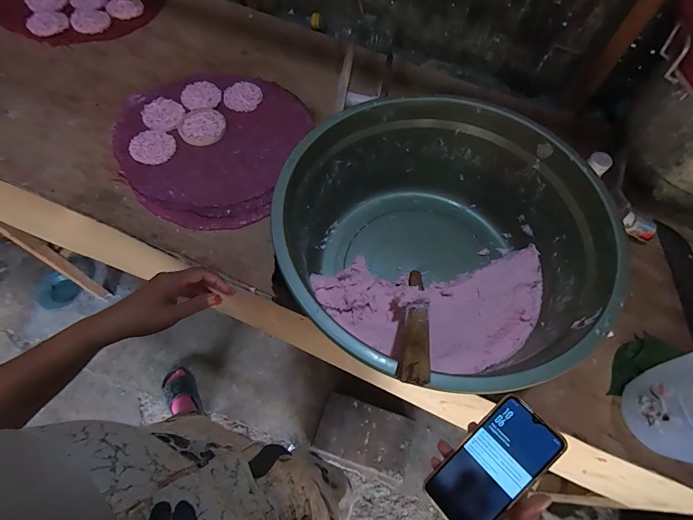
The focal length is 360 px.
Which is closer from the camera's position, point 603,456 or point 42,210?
point 603,456

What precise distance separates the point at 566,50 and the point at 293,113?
66.9 cm

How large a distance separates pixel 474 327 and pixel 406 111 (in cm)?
32.7

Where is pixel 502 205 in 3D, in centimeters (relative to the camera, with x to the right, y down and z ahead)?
(26.5, -9.2, 61.0)

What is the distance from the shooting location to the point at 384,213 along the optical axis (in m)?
0.64

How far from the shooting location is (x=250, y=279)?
56.9cm

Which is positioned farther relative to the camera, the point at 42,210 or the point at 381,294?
the point at 42,210

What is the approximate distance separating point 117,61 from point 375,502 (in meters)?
1.44

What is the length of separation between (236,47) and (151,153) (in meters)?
0.35

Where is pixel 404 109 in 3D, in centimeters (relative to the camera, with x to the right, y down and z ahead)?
(8.5, -22.0, 53.2)

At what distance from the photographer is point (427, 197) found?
0.66 meters

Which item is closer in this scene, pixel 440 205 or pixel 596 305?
pixel 596 305

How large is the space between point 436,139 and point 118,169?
1.844 feet

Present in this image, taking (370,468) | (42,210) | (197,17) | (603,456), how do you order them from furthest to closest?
1. (370,468)
2. (197,17)
3. (42,210)
4. (603,456)

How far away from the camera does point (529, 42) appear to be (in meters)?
0.87

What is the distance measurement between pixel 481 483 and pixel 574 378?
23.3 centimetres

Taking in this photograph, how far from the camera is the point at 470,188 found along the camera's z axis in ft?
2.08

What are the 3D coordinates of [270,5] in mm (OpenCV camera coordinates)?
(-217, -730, 1058)

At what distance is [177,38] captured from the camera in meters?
0.83

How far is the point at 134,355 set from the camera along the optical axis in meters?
1.40

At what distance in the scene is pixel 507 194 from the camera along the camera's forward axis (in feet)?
1.94

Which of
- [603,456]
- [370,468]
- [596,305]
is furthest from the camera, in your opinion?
[370,468]

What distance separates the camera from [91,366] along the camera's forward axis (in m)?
1.36
